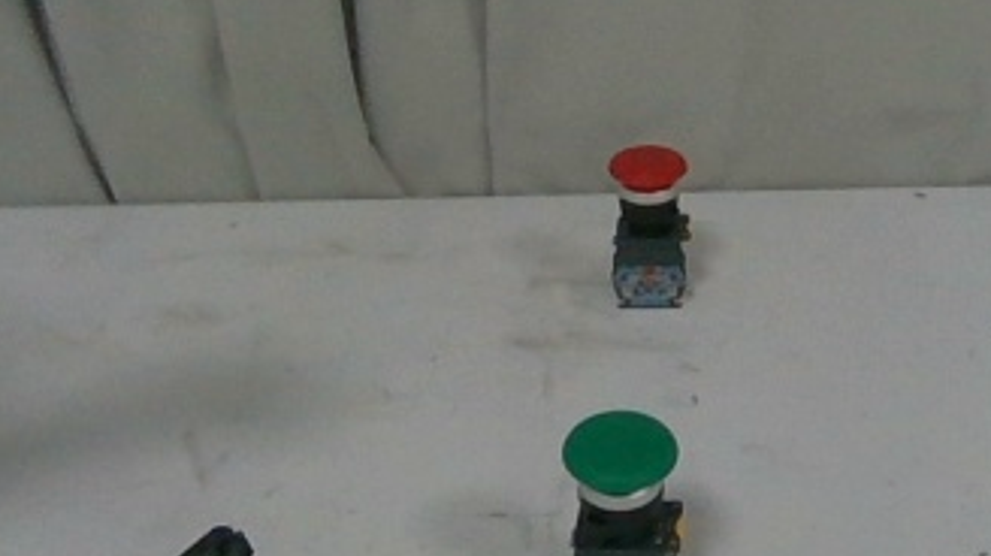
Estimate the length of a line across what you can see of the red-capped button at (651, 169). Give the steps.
Actual size ≈ 3.6 cm
Opposite edges: (611, 169), (687, 169)
Size in the image = 687 - 611 = 76 px
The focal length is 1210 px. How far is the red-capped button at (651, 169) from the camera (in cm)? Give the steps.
Distance = focal length * actual size / size in the image = 1210 * 3.6 / 76 = 57.3 cm
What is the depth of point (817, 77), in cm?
65.4
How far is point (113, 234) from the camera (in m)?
0.689
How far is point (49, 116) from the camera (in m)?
0.676
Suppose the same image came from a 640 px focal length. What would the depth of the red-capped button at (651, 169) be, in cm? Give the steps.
Distance = focal length * actual size / size in the image = 640 * 3.6 / 76 = 30.3 cm
